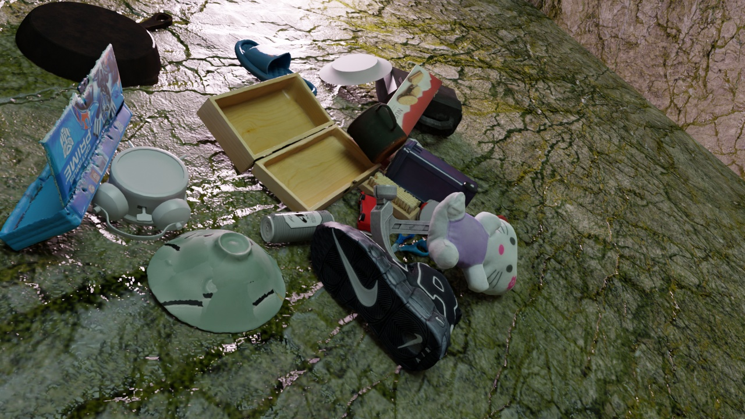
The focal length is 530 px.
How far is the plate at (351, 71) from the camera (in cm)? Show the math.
Opposite edges: (319, 72), (392, 65)
True size ≈ 17.2 cm
Apparent size = sqrt((392 - 319)^2 + (72 - 65)^2) = 73 px
Distance from the camera = focal length * true size / apparent size = 530 * 17.2 / 73 = 124.9 cm
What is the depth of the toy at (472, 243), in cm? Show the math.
Opposite edges: (430, 219), (516, 275)
True size ≈ 16.3 cm
Apparent size = sqrt((516 - 430)^2 + (275 - 219)^2) = 103 px
Distance from the camera = focal length * true size / apparent size = 530 * 16.3 / 103 = 83.9 cm
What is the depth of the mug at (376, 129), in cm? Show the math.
Opposite edges: (361, 113), (394, 152)
True size ≈ 9.3 cm
Apparent size = sqrt((394 - 361)^2 + (152 - 113)^2) = 51 px
Distance from the camera = focal length * true size / apparent size = 530 * 9.3 / 51 = 96.6 cm
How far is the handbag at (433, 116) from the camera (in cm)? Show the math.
Opposite edges: (375, 86), (462, 118)
True size ≈ 21.6 cm
Apparent size = sqrt((462 - 375)^2 + (118 - 86)^2) = 93 px
Distance from the camera = focal length * true size / apparent size = 530 * 21.6 / 93 = 123.1 cm
